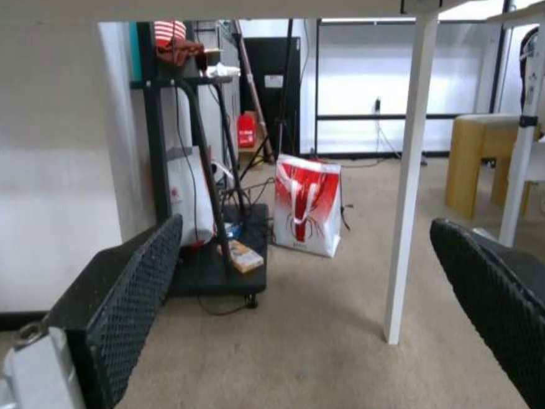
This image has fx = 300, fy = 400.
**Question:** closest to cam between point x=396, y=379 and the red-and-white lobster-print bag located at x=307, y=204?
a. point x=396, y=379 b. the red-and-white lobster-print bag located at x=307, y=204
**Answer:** a

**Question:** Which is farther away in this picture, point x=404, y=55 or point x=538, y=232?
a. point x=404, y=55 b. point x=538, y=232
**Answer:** a

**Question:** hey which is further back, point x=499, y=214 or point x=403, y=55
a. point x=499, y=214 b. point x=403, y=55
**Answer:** b

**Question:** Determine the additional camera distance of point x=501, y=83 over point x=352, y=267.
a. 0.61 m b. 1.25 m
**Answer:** b

